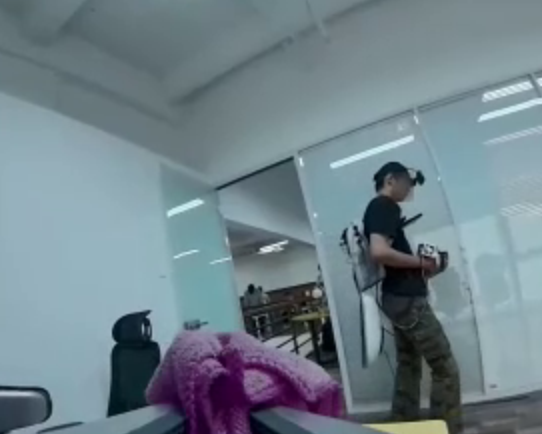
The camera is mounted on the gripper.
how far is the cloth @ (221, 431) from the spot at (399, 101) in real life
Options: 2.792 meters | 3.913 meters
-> 2.792 meters
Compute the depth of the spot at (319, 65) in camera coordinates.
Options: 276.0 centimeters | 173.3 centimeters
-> 276.0 centimeters
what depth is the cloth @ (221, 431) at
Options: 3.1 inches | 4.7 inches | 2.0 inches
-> 3.1 inches
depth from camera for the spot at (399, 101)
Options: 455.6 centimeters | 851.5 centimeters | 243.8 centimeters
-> 243.8 centimeters
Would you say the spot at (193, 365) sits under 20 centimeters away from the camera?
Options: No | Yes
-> Yes
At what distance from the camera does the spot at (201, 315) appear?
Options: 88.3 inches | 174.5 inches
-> 88.3 inches
